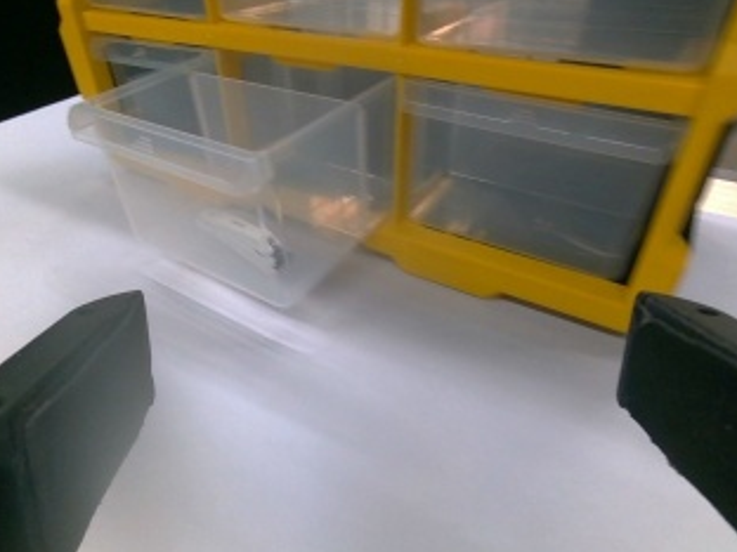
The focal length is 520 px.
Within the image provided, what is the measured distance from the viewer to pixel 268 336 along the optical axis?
255 mm

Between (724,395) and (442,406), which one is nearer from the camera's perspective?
(724,395)

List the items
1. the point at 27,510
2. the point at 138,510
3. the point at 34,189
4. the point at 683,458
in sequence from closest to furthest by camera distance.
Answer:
the point at 27,510 → the point at 683,458 → the point at 138,510 → the point at 34,189

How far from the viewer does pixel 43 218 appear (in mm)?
347

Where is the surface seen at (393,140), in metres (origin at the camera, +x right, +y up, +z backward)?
(0.012, 0.069, -0.264)

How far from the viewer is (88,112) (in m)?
0.223

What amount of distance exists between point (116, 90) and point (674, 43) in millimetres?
239

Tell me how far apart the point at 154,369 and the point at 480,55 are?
0.202 meters

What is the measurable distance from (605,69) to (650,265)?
82 mm

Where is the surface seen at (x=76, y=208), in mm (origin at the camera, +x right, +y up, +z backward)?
(-210, 49, -357)

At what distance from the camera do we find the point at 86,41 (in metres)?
0.337

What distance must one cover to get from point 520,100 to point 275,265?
0.125 meters

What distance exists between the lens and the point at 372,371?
237 millimetres

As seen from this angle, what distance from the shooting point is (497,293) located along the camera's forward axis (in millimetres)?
270

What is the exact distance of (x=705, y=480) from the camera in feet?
0.259

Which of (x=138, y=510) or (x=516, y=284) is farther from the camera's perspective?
(x=516, y=284)

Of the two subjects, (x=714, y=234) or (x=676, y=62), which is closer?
(x=676, y=62)

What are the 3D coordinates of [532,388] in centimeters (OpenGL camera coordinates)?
(7.2, -4.9, -23.0)

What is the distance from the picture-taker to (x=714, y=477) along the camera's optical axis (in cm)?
7.7

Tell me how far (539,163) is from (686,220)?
62 mm

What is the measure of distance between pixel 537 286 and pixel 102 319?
0.216m

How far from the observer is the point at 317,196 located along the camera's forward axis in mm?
226

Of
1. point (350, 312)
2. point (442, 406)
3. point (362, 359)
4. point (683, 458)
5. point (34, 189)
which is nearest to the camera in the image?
point (683, 458)
